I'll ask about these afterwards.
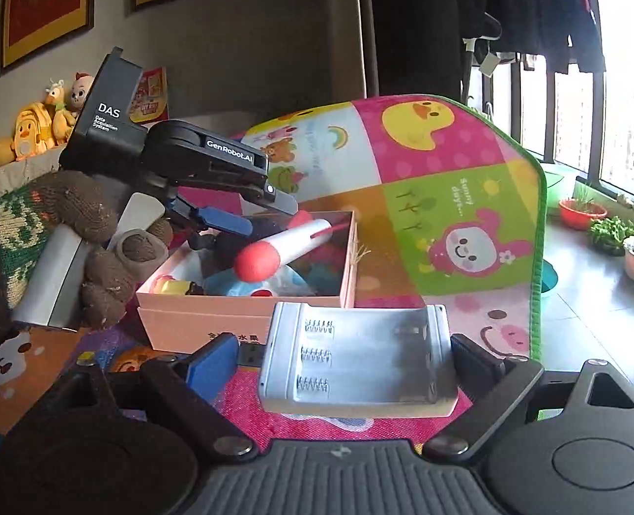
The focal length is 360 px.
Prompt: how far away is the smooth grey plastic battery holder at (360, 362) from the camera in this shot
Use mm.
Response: 123mm

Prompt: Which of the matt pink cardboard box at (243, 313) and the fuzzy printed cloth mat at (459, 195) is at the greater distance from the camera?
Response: the fuzzy printed cloth mat

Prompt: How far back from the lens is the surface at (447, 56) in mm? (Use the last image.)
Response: 887mm

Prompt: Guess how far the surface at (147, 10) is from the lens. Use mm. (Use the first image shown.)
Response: 1105mm

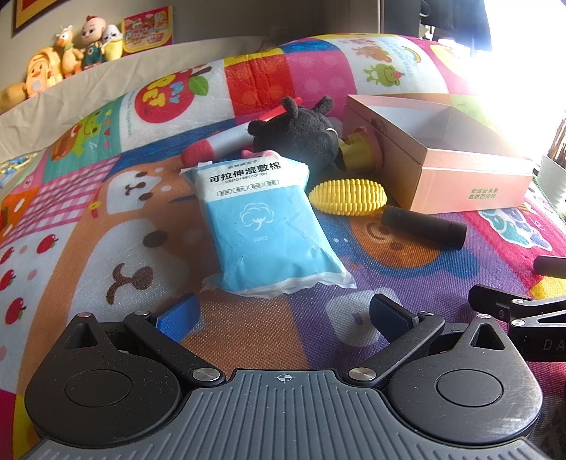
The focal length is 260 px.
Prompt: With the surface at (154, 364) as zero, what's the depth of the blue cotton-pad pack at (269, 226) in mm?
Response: 85mm

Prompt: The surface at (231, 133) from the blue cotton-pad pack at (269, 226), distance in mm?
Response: 202mm

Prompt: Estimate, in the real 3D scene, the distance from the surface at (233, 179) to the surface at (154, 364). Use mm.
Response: 125mm

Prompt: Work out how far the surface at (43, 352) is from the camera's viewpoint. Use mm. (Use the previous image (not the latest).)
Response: 336mm

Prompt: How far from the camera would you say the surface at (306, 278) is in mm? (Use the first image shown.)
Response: 394mm

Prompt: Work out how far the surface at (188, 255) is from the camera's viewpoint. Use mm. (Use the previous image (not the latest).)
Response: 408mm

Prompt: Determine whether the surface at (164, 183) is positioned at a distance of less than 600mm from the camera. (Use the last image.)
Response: yes

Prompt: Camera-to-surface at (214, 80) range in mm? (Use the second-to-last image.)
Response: 1210mm

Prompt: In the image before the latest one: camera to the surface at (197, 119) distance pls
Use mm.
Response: 1099mm

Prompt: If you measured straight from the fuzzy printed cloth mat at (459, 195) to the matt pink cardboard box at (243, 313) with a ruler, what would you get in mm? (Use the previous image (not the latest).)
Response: 342mm

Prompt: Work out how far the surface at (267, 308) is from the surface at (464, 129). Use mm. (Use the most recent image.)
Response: 398mm

